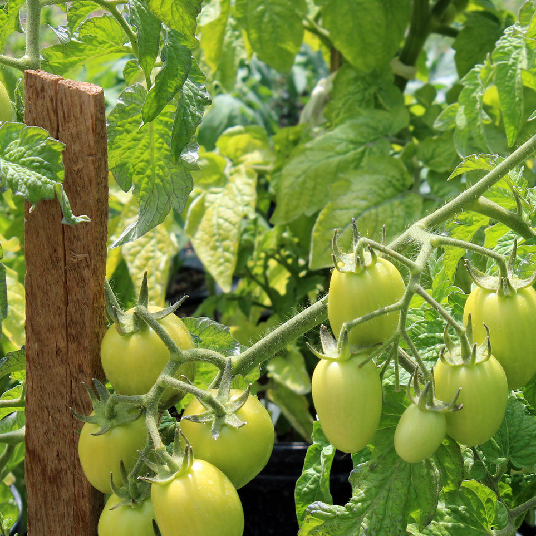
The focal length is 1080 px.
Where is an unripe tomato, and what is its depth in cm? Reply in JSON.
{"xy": [510, 330], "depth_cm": 63.2}
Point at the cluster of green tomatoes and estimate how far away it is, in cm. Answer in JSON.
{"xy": [452, 374], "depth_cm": 61.0}
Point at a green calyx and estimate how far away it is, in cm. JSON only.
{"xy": [503, 280], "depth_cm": 63.4}
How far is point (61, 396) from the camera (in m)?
0.694
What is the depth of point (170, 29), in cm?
67.0
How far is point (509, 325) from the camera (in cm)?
63.2
